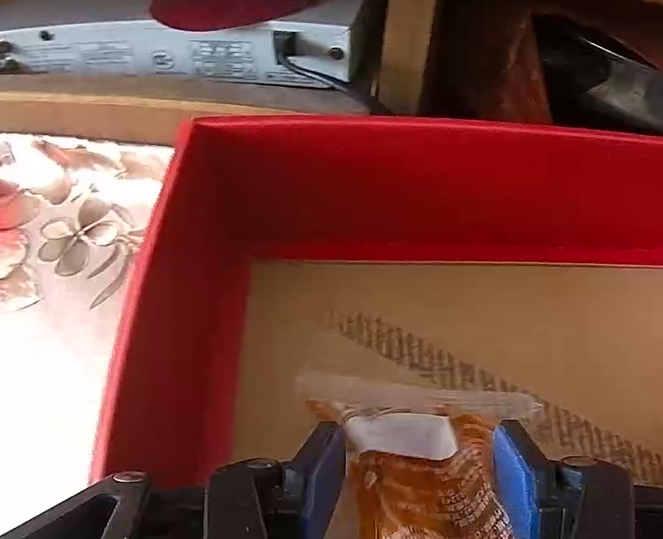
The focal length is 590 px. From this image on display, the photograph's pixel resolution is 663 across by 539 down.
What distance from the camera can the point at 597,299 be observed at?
23.4cm

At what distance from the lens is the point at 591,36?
0.981ft

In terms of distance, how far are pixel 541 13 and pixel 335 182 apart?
16.2 centimetres

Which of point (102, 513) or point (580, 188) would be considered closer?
point (102, 513)

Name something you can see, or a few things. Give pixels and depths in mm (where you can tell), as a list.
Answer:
- red box (489, 186): 219 mm
- silver player (130, 44): 279 mm
- orange snack packet (439, 513)

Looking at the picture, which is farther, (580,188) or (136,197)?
(136,197)

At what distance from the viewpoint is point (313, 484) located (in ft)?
0.345

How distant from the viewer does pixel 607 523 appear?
73 mm

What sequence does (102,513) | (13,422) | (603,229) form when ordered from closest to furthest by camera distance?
(102,513)
(13,422)
(603,229)

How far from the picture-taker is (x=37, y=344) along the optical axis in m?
0.229

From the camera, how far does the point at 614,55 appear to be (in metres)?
0.299

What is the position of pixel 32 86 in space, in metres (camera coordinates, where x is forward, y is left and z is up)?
(0.267, 0.155, 0.093)

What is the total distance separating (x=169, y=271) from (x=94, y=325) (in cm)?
7.7

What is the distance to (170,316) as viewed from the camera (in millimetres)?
179

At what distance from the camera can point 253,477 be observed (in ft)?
0.316

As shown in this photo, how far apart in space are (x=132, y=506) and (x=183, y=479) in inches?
3.55

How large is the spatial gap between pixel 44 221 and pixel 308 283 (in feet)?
0.467

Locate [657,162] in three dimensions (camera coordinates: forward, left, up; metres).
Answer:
(0.204, -0.125, 0.044)
